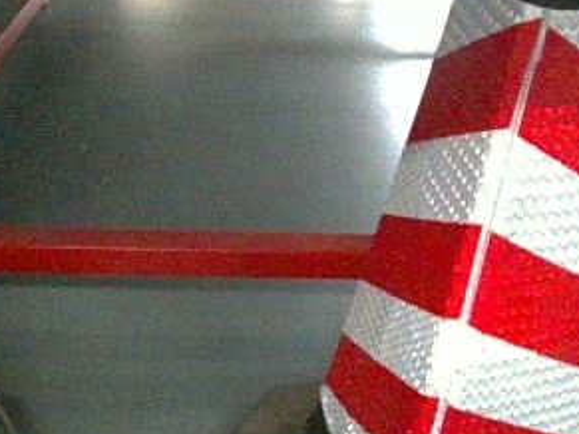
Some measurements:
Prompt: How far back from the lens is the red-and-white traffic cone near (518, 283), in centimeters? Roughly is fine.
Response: 52

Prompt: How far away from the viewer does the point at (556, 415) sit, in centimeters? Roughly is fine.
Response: 57

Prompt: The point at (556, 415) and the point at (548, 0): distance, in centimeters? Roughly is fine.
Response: 29

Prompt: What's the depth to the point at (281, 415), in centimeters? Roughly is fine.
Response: 82

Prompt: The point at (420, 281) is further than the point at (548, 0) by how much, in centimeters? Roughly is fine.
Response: 11

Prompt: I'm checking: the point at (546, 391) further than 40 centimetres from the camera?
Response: Yes

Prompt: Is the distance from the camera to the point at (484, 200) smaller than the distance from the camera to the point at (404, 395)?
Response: Yes

